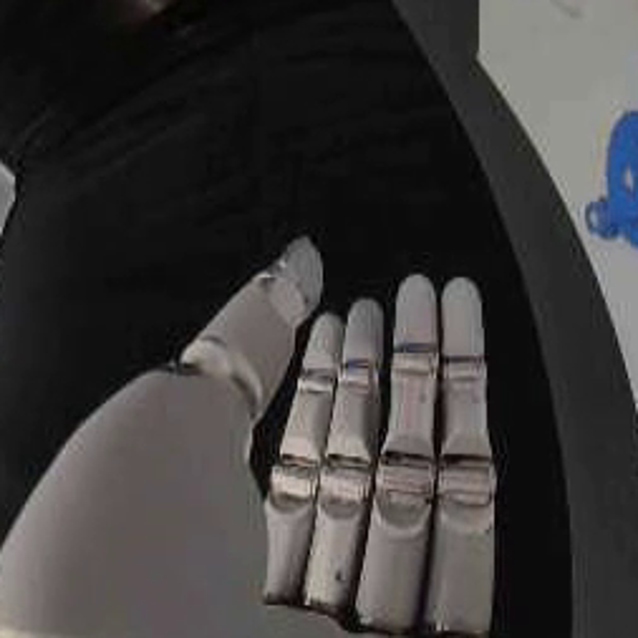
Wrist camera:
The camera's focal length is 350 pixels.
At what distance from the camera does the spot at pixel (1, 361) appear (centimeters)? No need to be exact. roughly 88 centimeters
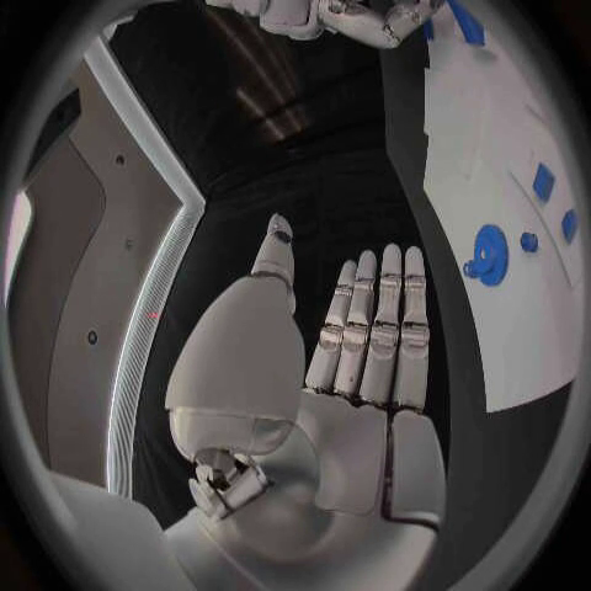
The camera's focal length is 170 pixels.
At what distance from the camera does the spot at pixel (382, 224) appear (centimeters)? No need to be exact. roughly 80 centimeters
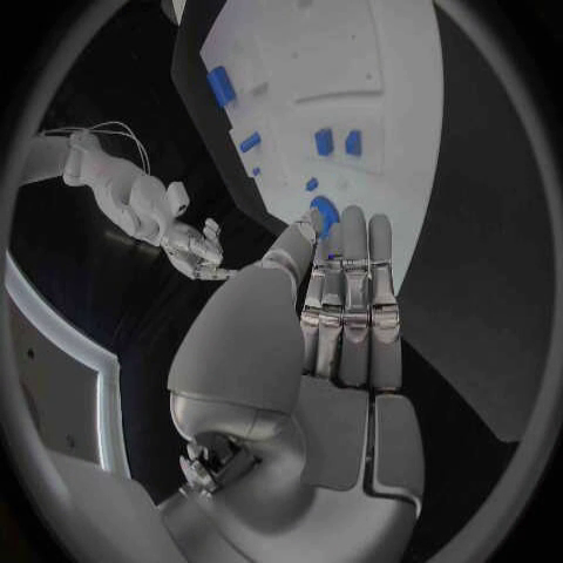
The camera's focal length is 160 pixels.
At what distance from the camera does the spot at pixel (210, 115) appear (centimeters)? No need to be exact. roughly 34 centimeters
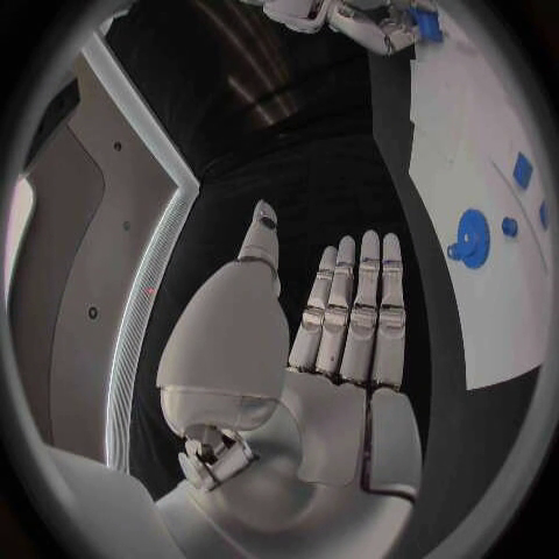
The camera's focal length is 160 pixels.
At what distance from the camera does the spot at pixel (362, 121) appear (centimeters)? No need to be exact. roughly 83 centimeters
